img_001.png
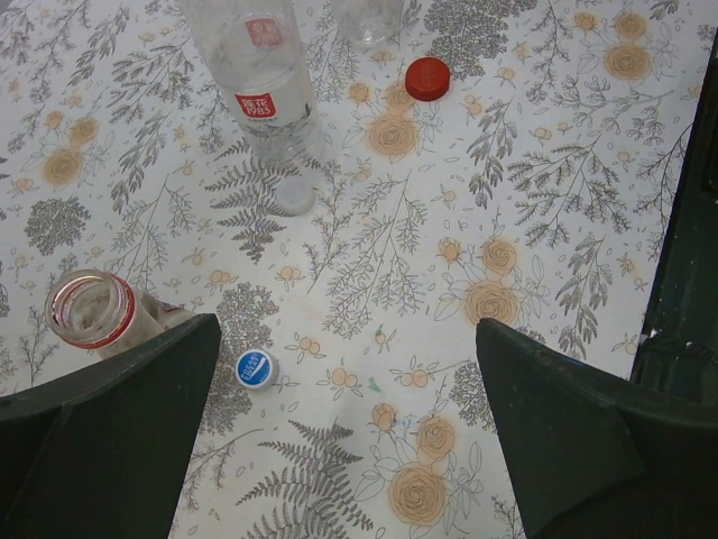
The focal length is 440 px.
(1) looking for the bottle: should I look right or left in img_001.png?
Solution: left
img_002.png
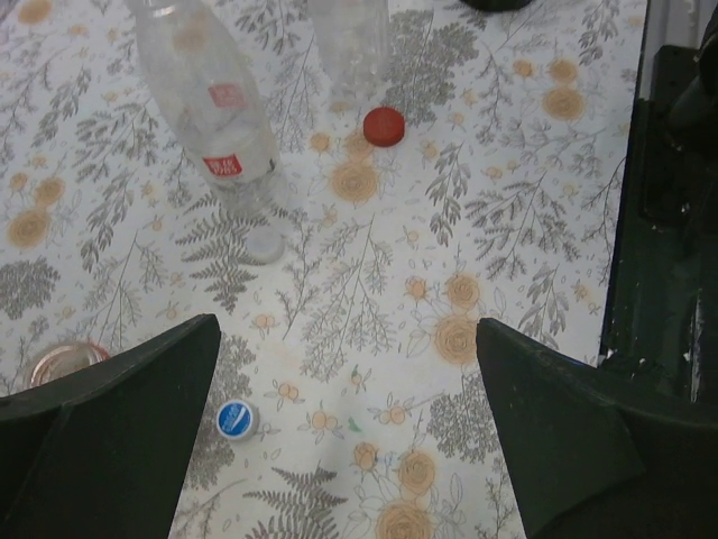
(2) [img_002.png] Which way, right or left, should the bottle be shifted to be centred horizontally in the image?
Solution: right
